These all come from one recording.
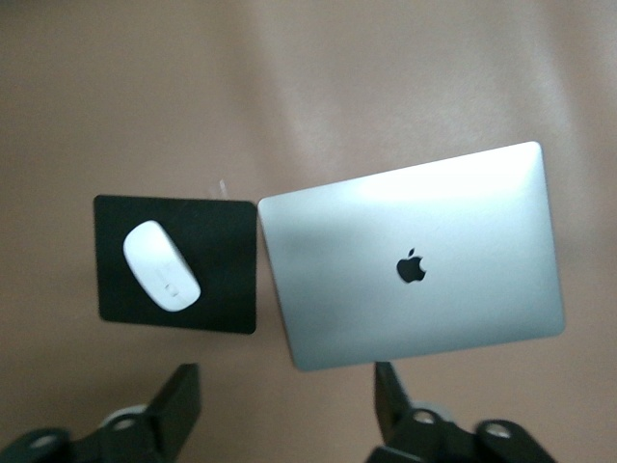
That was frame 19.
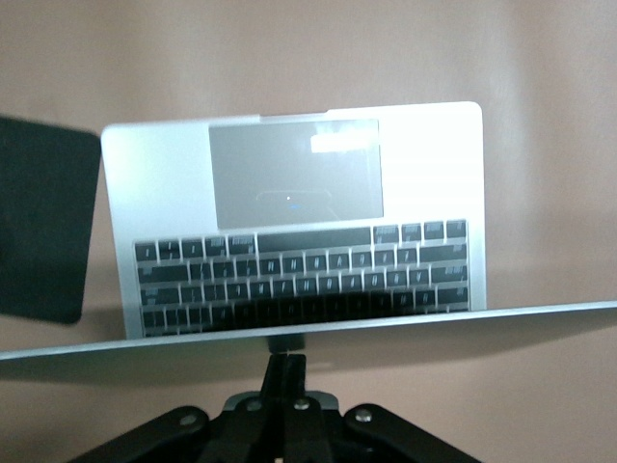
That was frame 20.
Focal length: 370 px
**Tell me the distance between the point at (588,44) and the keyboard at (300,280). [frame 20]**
Roughly 305 millimetres.

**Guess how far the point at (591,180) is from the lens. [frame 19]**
I'd estimate 383 millimetres.

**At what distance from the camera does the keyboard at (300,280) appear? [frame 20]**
Approximately 309 millimetres.

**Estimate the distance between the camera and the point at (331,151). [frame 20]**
I'd estimate 301 millimetres.

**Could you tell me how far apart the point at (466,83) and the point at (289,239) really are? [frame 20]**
roughly 194 millimetres

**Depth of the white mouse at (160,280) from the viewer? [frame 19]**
The camera is 434 millimetres from the white mouse at (160,280).

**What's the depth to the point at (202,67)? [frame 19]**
The point at (202,67) sits about 415 millimetres away.

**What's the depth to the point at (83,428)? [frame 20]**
It's 319 millimetres away.

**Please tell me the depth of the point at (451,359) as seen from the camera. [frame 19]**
That's 429 millimetres.

